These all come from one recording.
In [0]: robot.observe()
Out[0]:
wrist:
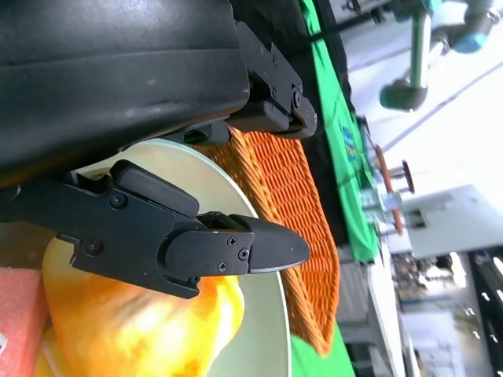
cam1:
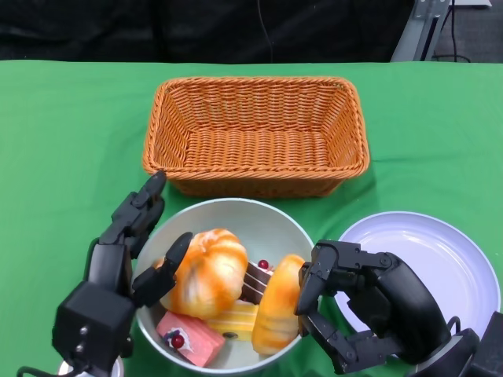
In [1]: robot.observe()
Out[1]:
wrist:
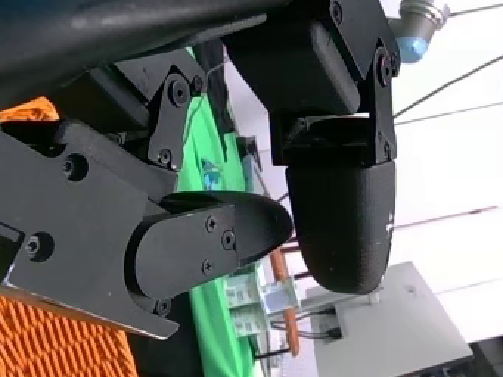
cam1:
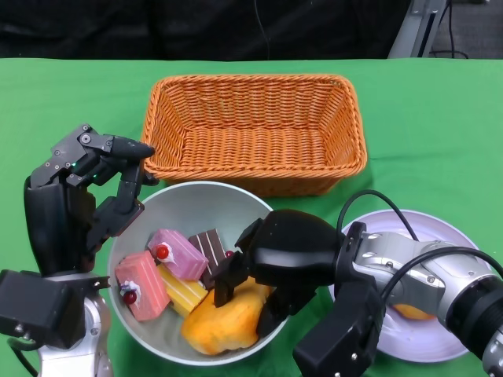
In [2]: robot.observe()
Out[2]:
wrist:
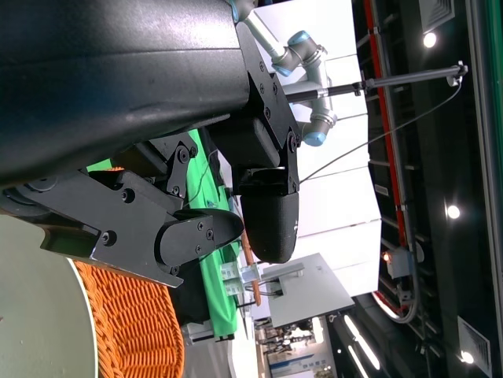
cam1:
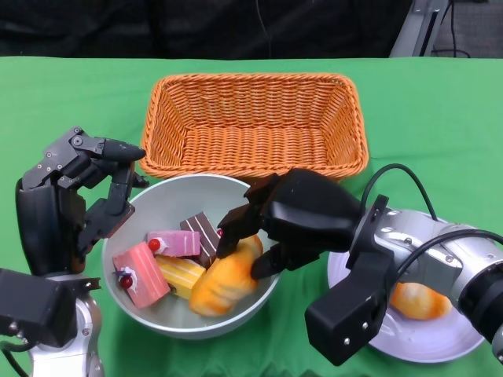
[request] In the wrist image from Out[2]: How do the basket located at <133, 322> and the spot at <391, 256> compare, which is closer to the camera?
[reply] the basket located at <133, 322>
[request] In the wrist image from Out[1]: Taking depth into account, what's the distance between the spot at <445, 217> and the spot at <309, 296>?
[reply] 0.763 meters
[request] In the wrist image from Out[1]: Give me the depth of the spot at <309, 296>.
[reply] 1.702 meters
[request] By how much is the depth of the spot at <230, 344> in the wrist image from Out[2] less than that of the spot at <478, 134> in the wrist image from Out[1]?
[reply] 0.896 meters
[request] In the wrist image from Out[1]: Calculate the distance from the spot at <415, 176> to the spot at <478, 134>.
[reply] 0.276 meters
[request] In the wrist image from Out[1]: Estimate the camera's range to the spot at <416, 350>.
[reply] 1.337 meters
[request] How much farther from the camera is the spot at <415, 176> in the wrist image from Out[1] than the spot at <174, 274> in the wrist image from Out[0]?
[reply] 2.002 meters
